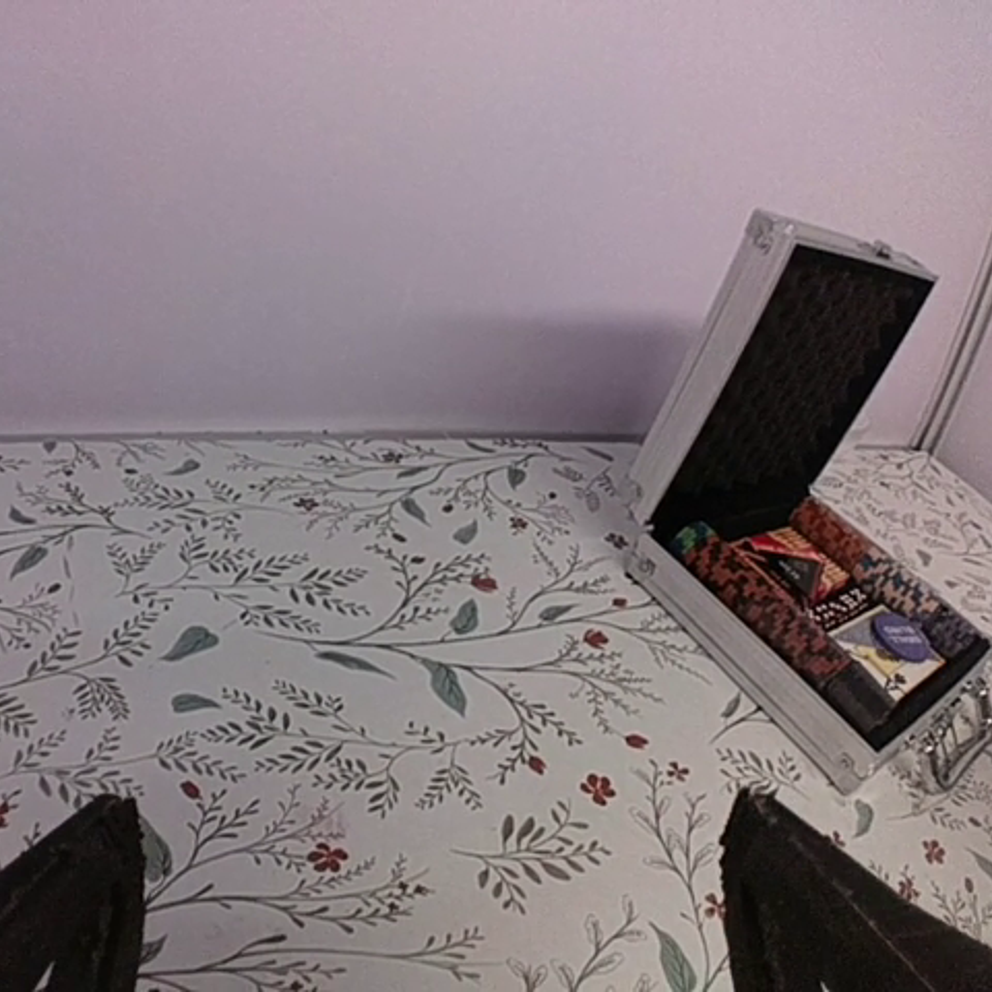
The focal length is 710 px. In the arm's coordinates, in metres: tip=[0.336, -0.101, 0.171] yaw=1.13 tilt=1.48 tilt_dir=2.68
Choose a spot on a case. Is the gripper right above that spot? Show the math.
Case: pixel (813, 315)
Going straight down, the gripper lands: below the picture
Gap right in the picture ≈ 0.218 m
Gap up in the picture ≈ 0.305 m
Picture right, in the arm's axes = (cos(yaw), sin(yaw)) = (cos(1.13), sin(1.13)) = (0.427, 0.904)
Picture up, in the arm's axes = (-sin(yaw), cos(yaw)) = (-0.904, 0.427)
Move = gap right × picture right + gap up × picture up = 0.218 × (0.427, 0.904) + 0.305 × (-0.904, 0.427) = (-0.183, 0.327) m
Target = tip + move = (0.336, -0.101) + (-0.183, 0.327) = (0.153, 0.226) m
Length of the move = √((-0.183)² + 0.327²) = 0.375 m
Lined up (within 0.02 m)? 0.375 ≥ 0.02, so no
